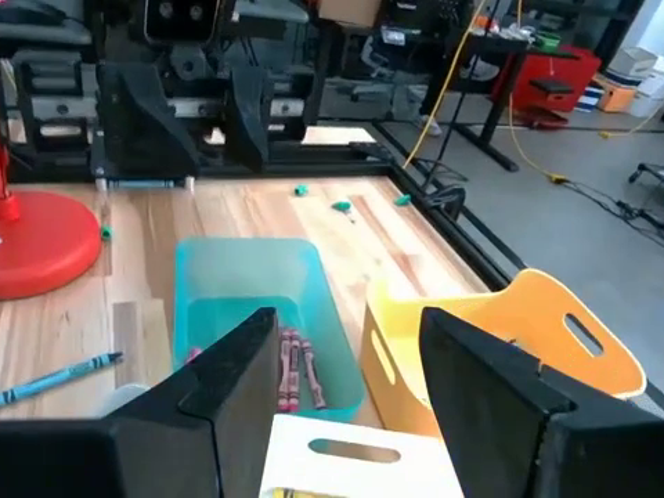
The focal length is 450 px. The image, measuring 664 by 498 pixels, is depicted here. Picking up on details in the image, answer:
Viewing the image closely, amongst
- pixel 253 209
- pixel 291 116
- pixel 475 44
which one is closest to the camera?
pixel 291 116

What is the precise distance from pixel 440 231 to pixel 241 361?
565mm

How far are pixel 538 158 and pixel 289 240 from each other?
3351 mm

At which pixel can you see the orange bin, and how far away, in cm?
(533,313), 44.1 cm

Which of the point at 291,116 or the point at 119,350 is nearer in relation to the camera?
the point at 291,116

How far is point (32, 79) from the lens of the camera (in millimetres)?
236

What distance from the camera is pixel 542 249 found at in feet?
7.58

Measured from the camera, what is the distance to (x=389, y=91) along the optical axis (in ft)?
11.53

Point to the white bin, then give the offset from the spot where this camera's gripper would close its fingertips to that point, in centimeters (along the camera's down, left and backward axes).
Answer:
[356, 464], offset (11.9, -0.9, -17.6)

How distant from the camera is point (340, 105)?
337.1cm

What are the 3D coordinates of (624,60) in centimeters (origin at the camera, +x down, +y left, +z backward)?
(-184.2, -284.8, -444.3)

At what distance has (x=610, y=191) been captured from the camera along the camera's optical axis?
3.08 metres

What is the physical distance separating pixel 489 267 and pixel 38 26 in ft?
2.85

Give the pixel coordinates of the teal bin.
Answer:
(257,299)

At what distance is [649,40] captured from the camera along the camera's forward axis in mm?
4296

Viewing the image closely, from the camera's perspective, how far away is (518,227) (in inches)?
96.21

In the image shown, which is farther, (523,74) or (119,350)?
(523,74)

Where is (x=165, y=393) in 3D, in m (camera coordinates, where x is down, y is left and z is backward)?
(0.020, 0.024, -0.062)

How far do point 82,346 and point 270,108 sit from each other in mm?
247

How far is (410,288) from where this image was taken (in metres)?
0.51
